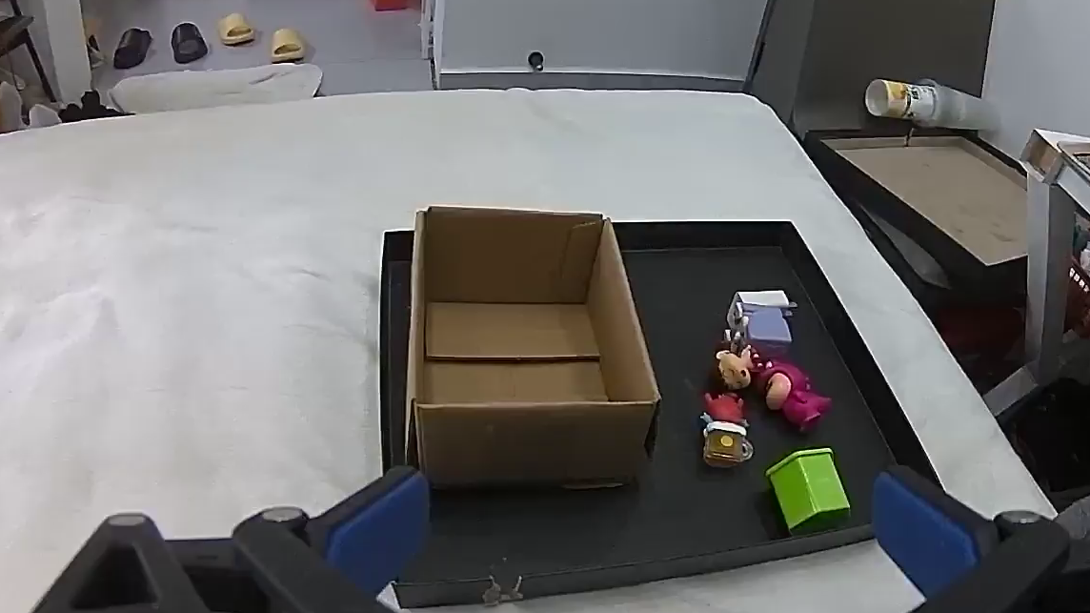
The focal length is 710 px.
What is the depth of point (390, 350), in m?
0.54
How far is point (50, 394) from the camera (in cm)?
42.7
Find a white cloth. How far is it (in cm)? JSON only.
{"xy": [271, 83], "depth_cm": 168.0}
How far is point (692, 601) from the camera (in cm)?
43.4
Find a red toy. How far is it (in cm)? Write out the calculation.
Pixel: (784, 384)
Edge pixels: (758, 363), (818, 419)
Apparent size = sqrt((818 - 758)^2 + (419 - 363)^2) = 82 px
Actual size: about 6.6 cm
Distance from the camera = focal length * actual size / apparent size = 710 * 6.6 / 82 = 57.1 cm
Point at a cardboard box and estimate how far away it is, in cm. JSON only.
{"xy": [530, 380], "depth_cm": 53.4}
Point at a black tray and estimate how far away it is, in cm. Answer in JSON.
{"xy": [689, 518], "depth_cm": 48.1}
